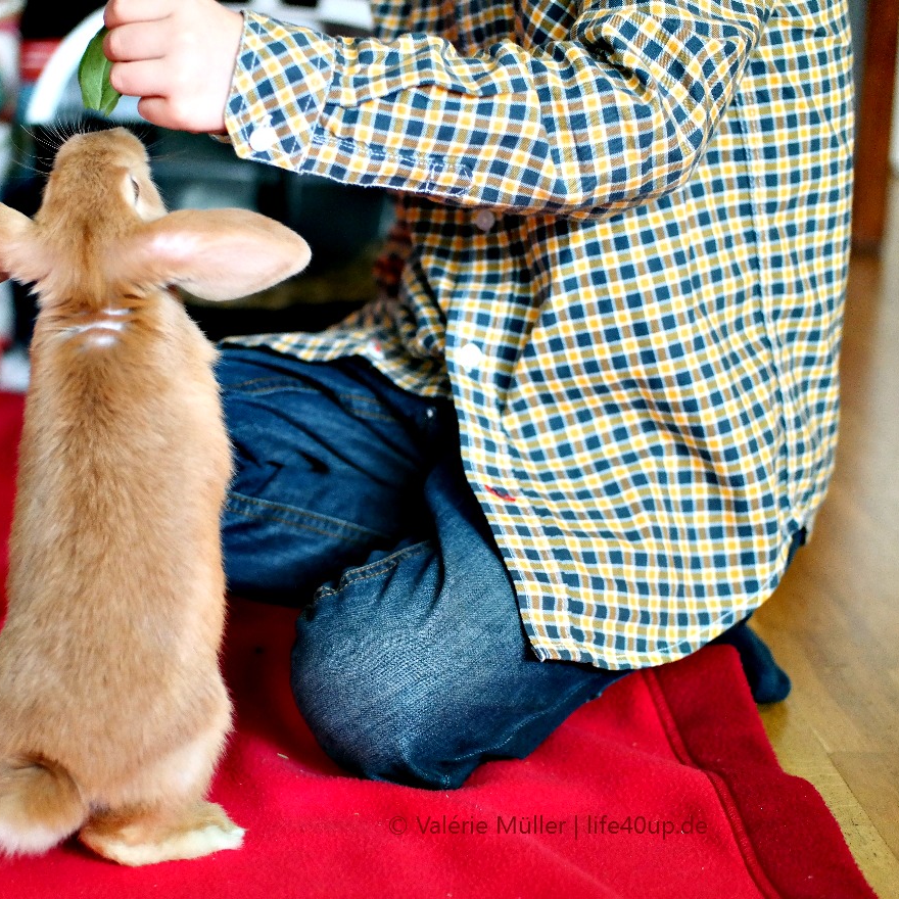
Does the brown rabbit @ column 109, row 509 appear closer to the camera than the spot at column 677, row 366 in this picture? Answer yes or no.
Yes.

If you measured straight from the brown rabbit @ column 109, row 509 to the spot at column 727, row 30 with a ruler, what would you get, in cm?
41.8 cm.

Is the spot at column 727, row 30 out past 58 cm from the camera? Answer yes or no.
Yes.

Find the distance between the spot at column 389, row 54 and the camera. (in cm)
92.7 cm.

